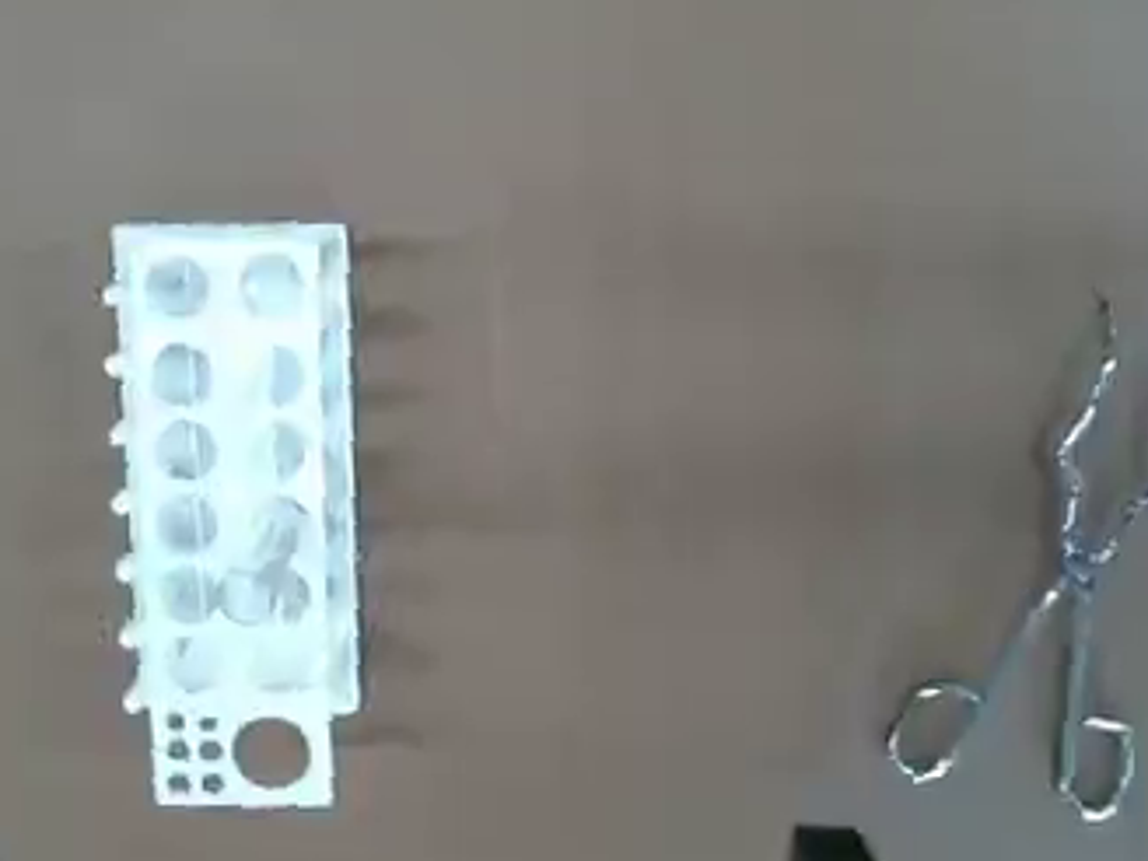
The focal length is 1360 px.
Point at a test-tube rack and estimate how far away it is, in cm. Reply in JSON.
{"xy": [232, 512], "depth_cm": 50.9}
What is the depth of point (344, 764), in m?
0.629
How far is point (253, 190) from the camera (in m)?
0.581
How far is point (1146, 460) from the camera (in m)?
0.590
